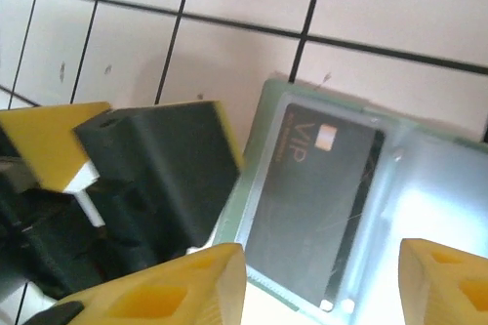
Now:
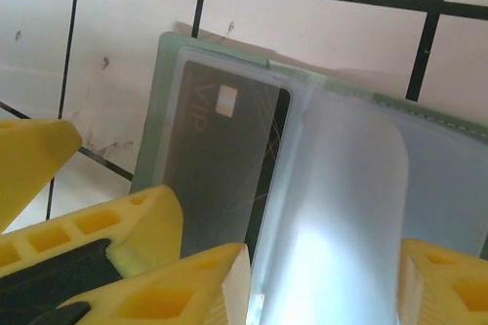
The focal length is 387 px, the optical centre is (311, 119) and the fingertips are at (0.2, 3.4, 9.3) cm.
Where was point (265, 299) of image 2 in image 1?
[355, 305]
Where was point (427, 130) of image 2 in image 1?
out of view
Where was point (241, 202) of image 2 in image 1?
[336, 221]
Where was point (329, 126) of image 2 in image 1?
[418, 161]
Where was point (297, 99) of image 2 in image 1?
[389, 138]
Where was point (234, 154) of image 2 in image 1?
[331, 181]
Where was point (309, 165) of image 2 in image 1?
[399, 191]
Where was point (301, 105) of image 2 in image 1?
[392, 144]
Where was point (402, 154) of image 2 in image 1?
[481, 186]
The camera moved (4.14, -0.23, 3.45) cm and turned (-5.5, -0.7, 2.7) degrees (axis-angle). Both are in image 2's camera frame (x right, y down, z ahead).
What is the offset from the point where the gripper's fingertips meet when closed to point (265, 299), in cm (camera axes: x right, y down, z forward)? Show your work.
In image 1: (355, 305)
Lens distortion: small
With the camera's turn undone = (355, 305) rotated by (5.5, 0.7, -2.7) degrees = (365, 259)
Disparity in x = 365 - 265 = 100 px
Pixels from centre = 365 - 311 = 54 px
Depth = (focal length · move right - pixels from centre · move ahead) / disparity = (387 · 4.14 - 54 · 3.45) / 100 = (1602.18 - 186.3) / 100 = 1415.88 / 100 = 14.2 cm
Right of the camera = (x - centre x) · depth / focal length = (265 - 311) · 14.2 / 387 = -1.7 cm
Down from the camera = (y - centre y) · depth / focal length = (299 - 119) · 14.2 / 387 = 6.6 cm
From the fingertips = (right, down, depth) - fingertips = (-1.7, 6.6, 14.2) - (0.2, 3.4, 9.3) = (-1.9, 3.2, 4.9) cm
Would the fingertips close on that exact spot? no
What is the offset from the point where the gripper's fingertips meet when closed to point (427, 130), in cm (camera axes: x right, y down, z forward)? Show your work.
In image 1: out of view, so can't triangulate
Estimated depth ≈ 11.2 cm
Right of the camera = (x - centre x) · depth / focal length = (427 - 311) · 11.2 / 387 = 3.4 cm
Down from the camera = (y - centre y) · depth / focal length = (130 - 119) · 11.2 / 387 = 0.3 cm
From the fingertips = (right, down, depth) - fingertips = (3.4, 0.3, 11.2) - (0.2, 3.4, 9.3) = (3.2, -3.1, 1.9) cm
Would the fingertips close on that exact spot? no
